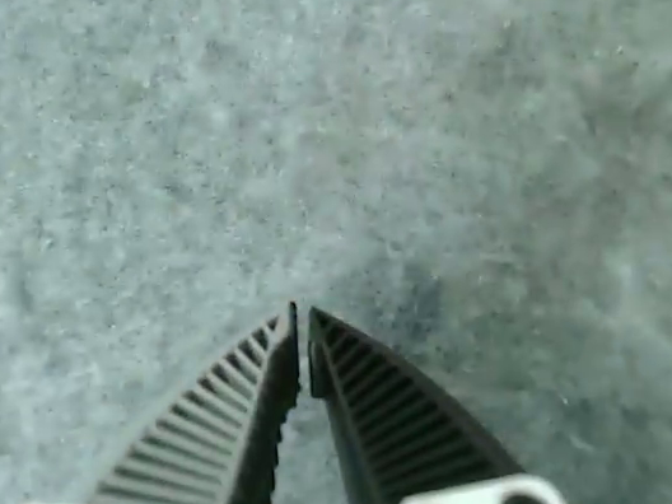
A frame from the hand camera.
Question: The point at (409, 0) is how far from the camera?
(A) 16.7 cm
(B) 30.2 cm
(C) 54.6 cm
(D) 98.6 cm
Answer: (A)

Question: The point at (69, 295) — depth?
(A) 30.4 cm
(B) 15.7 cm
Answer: (B)

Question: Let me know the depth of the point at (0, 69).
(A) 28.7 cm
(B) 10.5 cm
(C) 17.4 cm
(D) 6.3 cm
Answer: (C)

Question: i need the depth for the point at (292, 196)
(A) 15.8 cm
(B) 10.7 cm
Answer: (A)

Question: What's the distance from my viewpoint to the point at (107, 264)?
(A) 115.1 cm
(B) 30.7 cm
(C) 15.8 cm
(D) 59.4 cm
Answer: (C)

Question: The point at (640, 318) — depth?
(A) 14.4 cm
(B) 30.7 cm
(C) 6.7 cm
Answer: (A)

